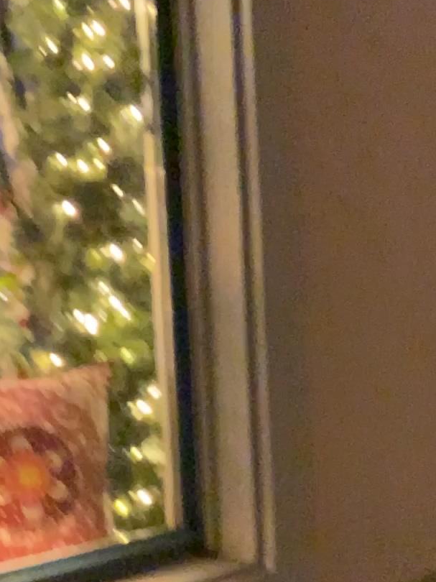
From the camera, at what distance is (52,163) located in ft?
7.50

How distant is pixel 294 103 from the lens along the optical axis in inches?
90.0

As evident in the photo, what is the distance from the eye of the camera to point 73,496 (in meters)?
2.08

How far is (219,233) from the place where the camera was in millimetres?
2192

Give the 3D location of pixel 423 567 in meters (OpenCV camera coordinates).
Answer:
(0.47, 0.63, 2.56)

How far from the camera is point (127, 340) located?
228 centimetres

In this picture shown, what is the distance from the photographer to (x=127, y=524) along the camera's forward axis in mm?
2227

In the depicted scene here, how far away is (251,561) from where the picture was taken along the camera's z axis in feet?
6.99

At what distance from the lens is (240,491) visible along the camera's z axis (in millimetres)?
2165

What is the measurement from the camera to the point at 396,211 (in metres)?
2.56
